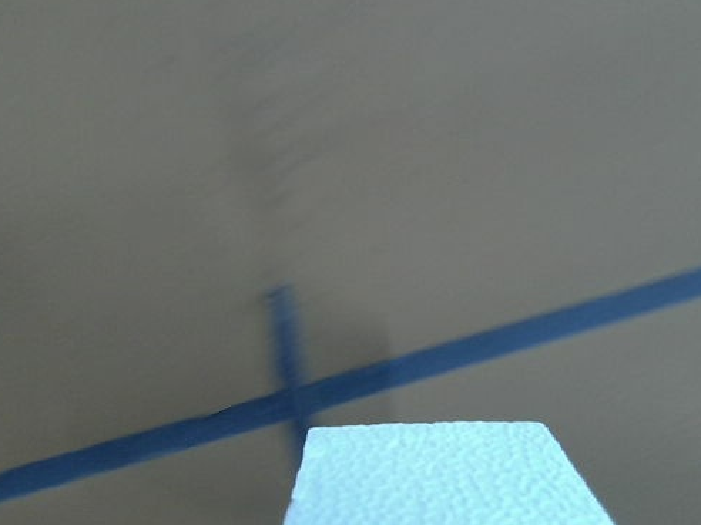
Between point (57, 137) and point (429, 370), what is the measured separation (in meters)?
0.139

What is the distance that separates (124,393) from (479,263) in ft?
0.396

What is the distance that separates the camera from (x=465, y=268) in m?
0.213

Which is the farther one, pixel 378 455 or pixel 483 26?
pixel 483 26

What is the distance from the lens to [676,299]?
212 millimetres

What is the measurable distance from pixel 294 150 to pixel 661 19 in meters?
0.127

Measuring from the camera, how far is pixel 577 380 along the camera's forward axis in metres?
0.213

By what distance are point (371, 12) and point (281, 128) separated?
47 millimetres

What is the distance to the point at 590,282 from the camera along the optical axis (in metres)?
0.212

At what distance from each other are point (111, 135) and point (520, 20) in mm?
135

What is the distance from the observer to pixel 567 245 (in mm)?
212

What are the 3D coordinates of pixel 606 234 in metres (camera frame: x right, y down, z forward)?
(0.084, -0.009, 0.212)

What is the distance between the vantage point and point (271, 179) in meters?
0.213

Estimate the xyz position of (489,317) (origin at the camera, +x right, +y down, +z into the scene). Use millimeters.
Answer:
(45, 18, 213)

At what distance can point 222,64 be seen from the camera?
0.212 m

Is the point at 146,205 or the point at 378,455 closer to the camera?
the point at 378,455

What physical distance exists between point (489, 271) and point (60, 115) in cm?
14.5

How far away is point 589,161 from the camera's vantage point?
21.1 cm

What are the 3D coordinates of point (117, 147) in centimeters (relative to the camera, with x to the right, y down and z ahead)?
(-7.3, -3.6, 21.4)

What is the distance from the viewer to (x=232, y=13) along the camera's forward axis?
0.695 feet
